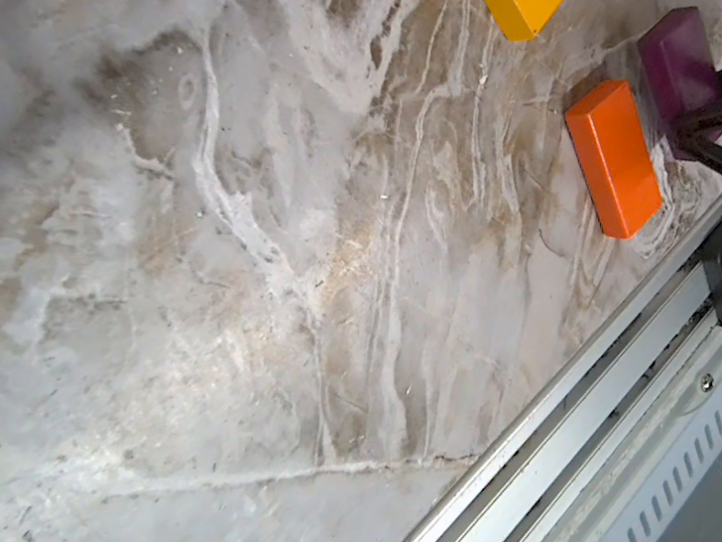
the spot at x=442, y=337 depth (from camera) ... 263 mm
estimated depth of the spot at x=489, y=394 ... 280 mm
distance from the spot at x=389, y=144 to the spot at x=489, y=394 ... 110 mm
the spot at x=119, y=476 observed depth ... 210 mm
the spot at x=387, y=163 distance from the spot at x=119, y=476 ... 124 mm
farther one between the spot at x=688, y=367 and the spot at x=387, y=163 ... the spot at x=688, y=367
the spot at x=389, y=144 z-depth ... 237 mm
